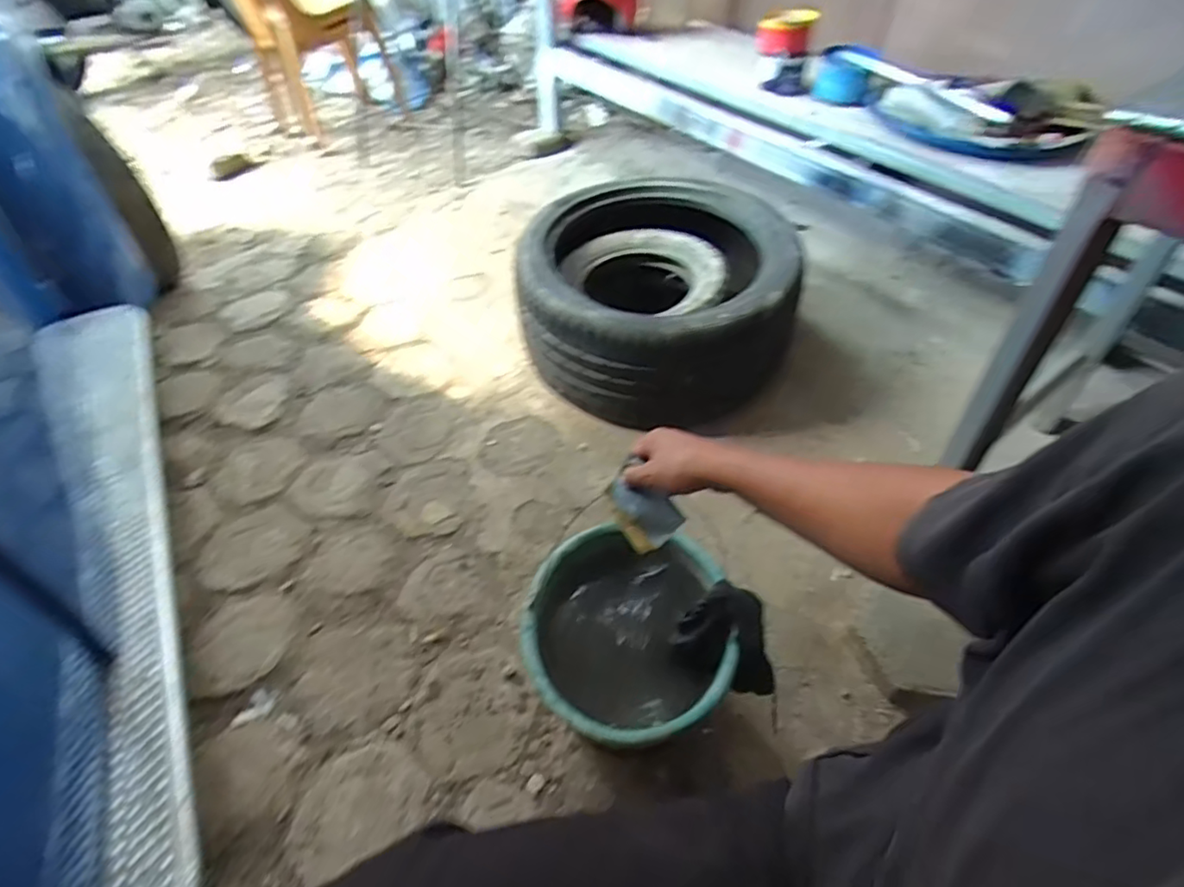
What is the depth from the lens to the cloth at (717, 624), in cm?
81.4
